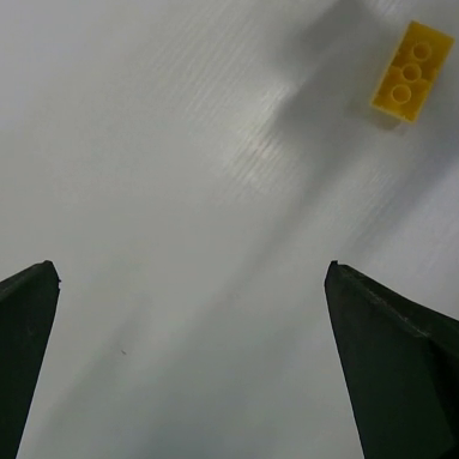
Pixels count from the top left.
Question: How far does the arm still need to advance before the fingertips are even with the smaller yellow lego?
Answer: That'd be 20 cm.

Question: Give the horizontal offset in the image from the fingertips to the smaller yellow lego.
Answer: From here, 15 cm right.

